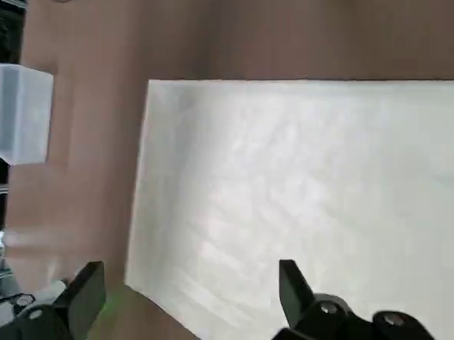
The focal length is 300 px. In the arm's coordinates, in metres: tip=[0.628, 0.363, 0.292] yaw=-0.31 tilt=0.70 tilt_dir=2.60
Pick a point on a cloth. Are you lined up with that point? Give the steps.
Cloth: pixel (293, 195)
Where the gripper would land if it went straight down: (346, 205)
Gap right in the image ~ -0.071 m
Gap up in the image ~ 0.010 m
Image right, in the arm's axes = (cos(yaw), sin(yaw)) = (cos(-0.31), sin(-0.31)) = (0.952, -0.305)
Image up, in the arm's axes = (-sin(yaw), cos(yaw)) = (0.305, 0.952)
Move = gap right * image right + gap up * image up = -0.071 * (0.952, -0.305) + 0.010 * (0.305, 0.952) = (-0.065, 0.031) m
Target = tip + move = (0.628, 0.363) + (-0.065, 0.031) = (0.563, 0.394) m
Distance to move = sqrt((-0.065)**2 + 0.031**2) = 0.072 m
Lined up (within 0.02 m)? 0.072 >= 0.02, so no
